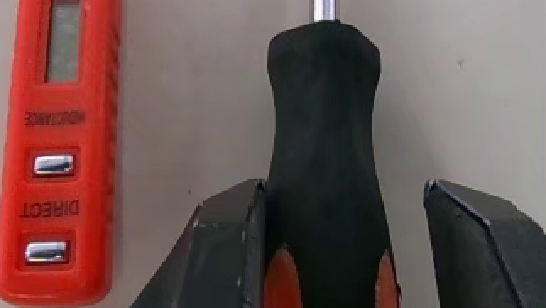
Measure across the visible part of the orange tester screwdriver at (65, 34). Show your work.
Physical size ≈ 1.6 cm
Edges: (17, 32), (118, 37)
Apparent size = sqrt((118 - 17)^2 + (37 - 32)^2) = 101 px
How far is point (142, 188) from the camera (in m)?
0.112
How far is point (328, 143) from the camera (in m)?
0.094
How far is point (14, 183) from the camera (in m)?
0.097
